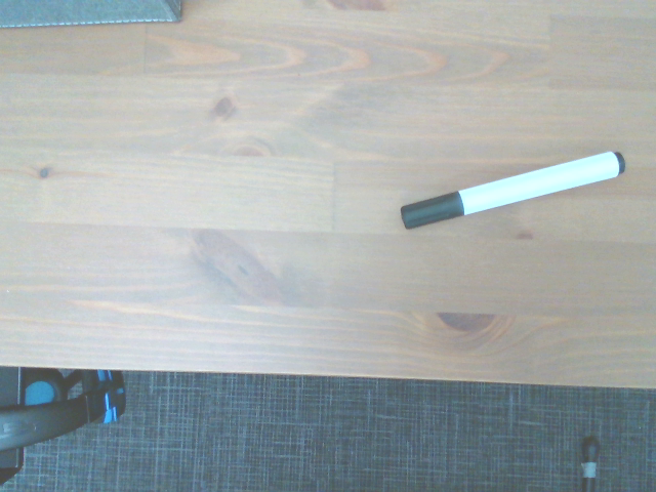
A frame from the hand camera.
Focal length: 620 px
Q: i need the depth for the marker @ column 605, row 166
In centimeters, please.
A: The depth is 35.5 cm.
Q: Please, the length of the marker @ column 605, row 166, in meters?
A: It's about 0.129 m long.
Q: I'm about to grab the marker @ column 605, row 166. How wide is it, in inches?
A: 0.6 in, roughly.
